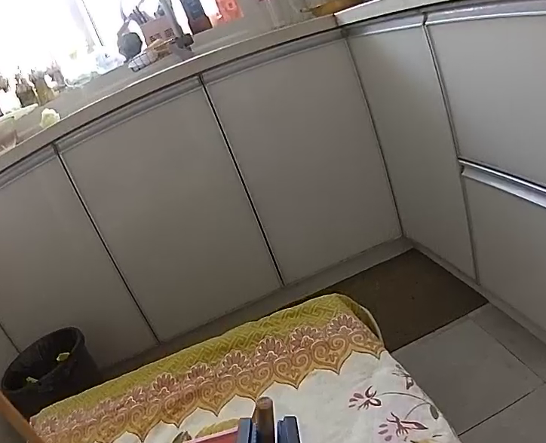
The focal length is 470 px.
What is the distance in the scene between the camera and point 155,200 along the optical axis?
119.4 centimetres

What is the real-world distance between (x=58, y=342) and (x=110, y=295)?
0.646 ft

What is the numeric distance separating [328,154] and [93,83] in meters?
0.926

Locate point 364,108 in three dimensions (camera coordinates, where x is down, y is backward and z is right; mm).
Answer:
(-326, -1269, 253)

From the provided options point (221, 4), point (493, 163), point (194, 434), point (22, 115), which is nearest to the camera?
point (194, 434)

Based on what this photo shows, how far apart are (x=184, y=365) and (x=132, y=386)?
0.101m

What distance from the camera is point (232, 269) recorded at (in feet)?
4.279

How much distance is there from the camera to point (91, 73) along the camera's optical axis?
1603 millimetres

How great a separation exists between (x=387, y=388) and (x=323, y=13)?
1.284 meters

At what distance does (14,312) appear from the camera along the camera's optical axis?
1.162 meters

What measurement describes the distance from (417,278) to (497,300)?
31.4 cm

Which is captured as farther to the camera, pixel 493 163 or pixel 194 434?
pixel 493 163

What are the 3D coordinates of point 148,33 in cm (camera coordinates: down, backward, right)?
(-70.8, -157.3, -44.1)

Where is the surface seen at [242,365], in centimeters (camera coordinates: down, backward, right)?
(22.3, -69.9, -4.8)

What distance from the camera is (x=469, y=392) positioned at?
2.861 feet

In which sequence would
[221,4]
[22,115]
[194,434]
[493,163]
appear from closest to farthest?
1. [194,434]
2. [493,163]
3. [22,115]
4. [221,4]

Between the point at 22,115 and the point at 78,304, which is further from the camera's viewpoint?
the point at 22,115

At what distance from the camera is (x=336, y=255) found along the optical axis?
138.4cm

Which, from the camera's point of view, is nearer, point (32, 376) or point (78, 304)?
point (32, 376)

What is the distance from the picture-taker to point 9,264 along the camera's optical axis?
3.692 ft

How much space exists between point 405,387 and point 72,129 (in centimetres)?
97.1

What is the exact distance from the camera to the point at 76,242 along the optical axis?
1.164 m

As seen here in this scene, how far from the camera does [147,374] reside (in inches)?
29.61
